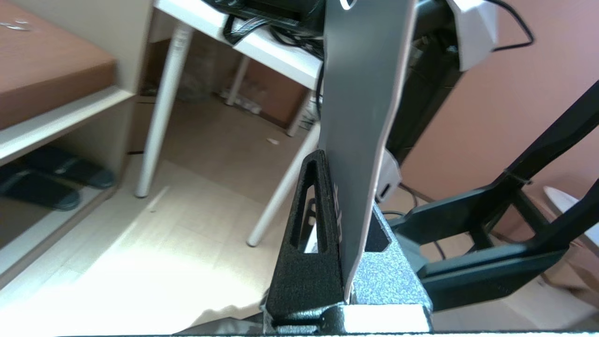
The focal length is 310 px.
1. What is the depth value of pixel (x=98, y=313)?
Maybe 0.81 m.
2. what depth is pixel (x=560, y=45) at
1.65 m from the camera.
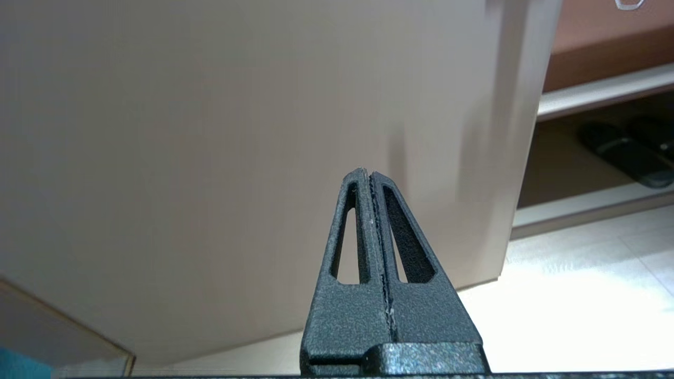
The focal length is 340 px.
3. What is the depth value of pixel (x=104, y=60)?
Maybe 0.38 m.
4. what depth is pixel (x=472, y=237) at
0.72 m from the camera.
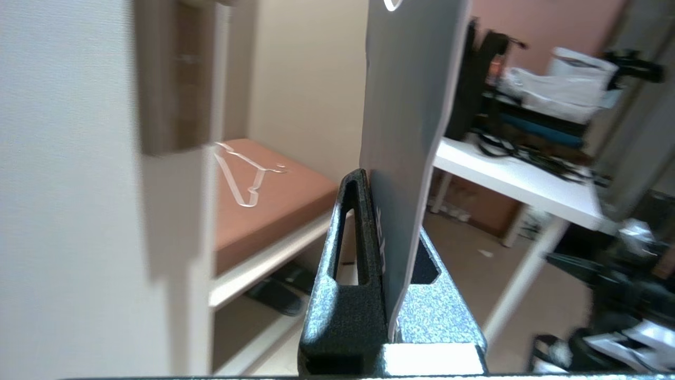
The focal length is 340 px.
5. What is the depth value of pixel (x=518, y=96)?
Maybe 1.19 m.
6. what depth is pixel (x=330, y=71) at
1.01 m from the camera.
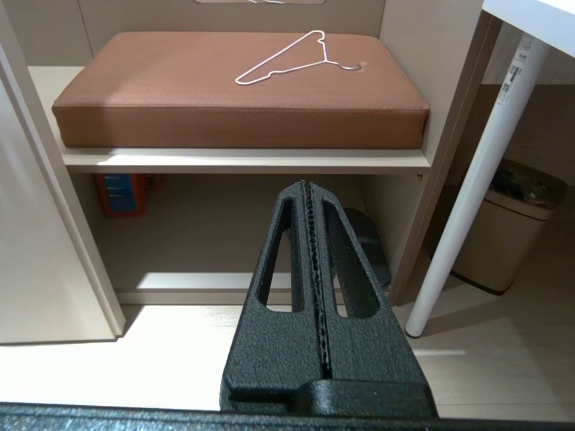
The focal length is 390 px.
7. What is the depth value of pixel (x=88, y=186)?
Maybe 1.00 m.
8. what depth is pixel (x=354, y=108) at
0.69 m from the camera.
